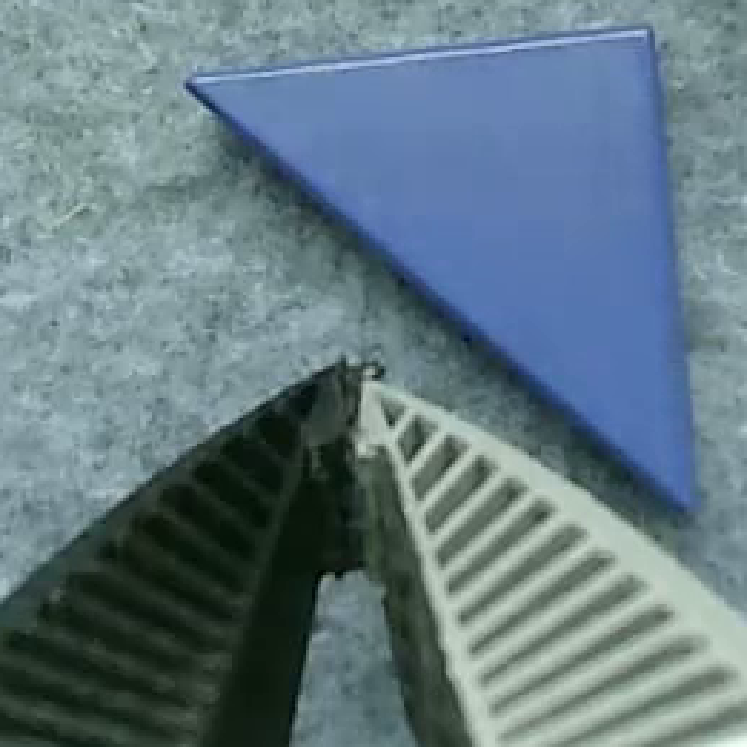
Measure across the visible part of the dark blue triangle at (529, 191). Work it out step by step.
Physical span ≈ 3.2 cm
Opposite edges: (435, 302), (654, 45)
Span in the image = √((654 - 435)² + (302 - 45)²) = 338 px
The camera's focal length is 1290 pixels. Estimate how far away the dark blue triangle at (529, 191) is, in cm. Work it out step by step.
Depth = focal length × physical span / span in the image = 1290 × 3.2 / 338 = 12.2 cm
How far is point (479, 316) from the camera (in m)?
0.122
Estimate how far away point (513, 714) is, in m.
0.082
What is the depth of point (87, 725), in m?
0.084
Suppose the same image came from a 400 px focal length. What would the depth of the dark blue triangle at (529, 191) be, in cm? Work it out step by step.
Depth = focal length × physical span / span in the image = 400 × 3.2 / 338 = 3.8 cm
